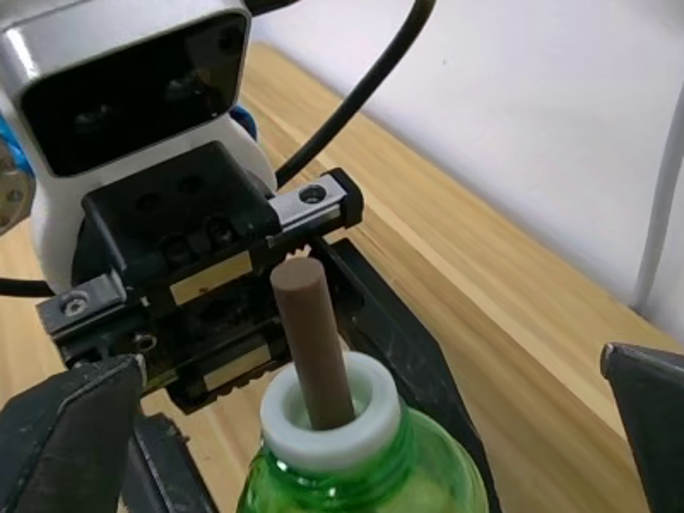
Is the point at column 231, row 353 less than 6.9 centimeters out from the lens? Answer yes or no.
no

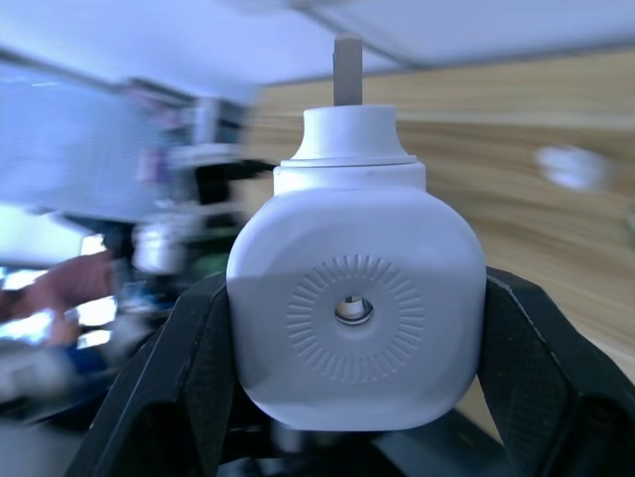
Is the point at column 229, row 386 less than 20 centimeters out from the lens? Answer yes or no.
yes

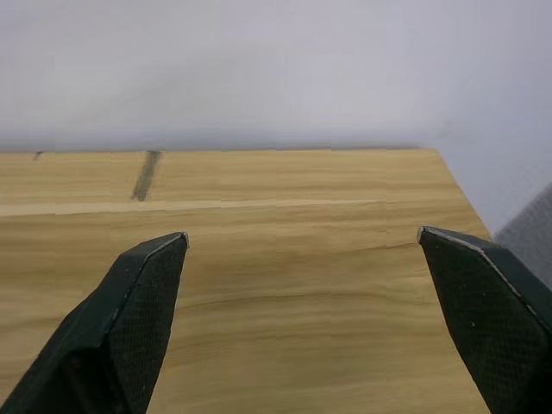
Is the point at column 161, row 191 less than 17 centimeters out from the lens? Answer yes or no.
no

